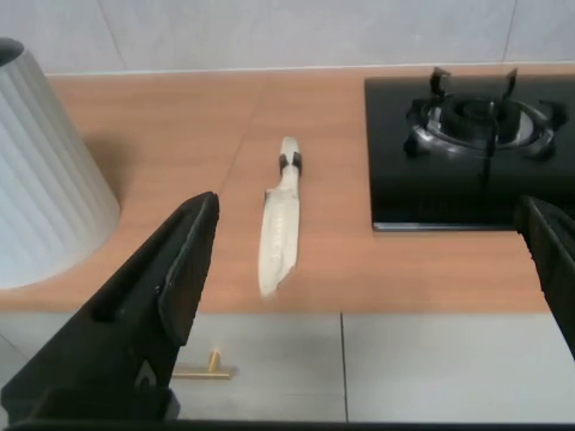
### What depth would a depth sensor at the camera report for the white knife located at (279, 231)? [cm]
That's 40.3 cm.

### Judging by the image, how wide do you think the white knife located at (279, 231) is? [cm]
Best guess: 3.8 cm.

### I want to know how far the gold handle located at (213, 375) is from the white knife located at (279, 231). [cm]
My estimate is 21.2 cm.

